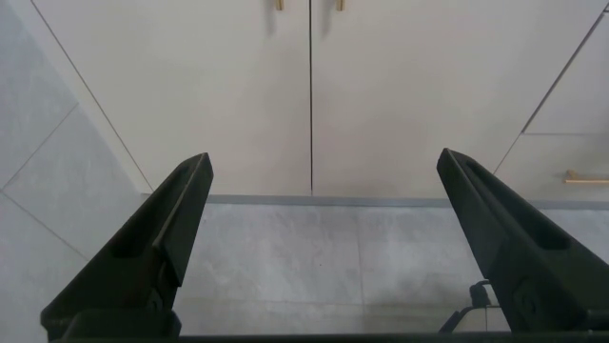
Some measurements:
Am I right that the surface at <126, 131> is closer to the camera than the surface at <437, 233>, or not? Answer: Yes.
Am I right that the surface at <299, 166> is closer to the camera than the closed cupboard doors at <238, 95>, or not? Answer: No.
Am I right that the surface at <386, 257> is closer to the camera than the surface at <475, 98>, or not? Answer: No.
